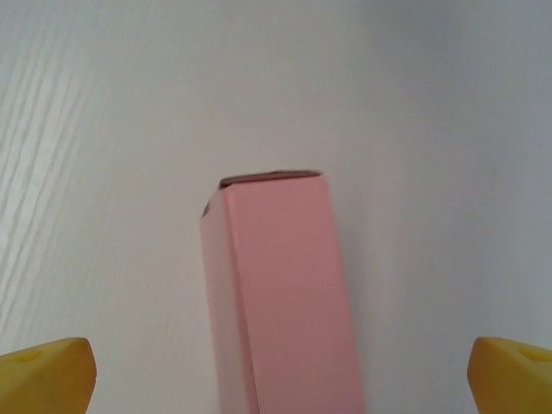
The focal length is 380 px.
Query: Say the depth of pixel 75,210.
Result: 8.3 inches
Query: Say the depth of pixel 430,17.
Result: 11.7 inches
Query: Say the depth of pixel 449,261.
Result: 10.4 inches
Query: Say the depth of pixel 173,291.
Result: 8.5 inches
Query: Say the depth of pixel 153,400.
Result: 8.0 inches
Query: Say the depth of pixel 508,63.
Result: 12.1 inches
